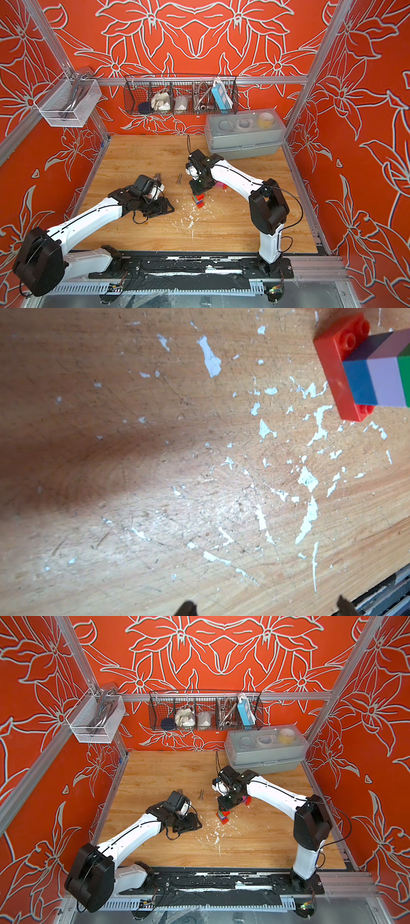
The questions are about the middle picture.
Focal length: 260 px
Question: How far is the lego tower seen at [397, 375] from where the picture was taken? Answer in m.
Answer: 0.128 m

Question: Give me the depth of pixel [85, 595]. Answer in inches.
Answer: 5.9 in

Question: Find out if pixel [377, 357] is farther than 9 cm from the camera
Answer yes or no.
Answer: Yes

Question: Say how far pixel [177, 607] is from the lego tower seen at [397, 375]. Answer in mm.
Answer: 188 mm

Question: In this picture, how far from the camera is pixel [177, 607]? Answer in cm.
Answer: 17.1 cm

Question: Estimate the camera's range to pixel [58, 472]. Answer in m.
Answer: 0.134 m

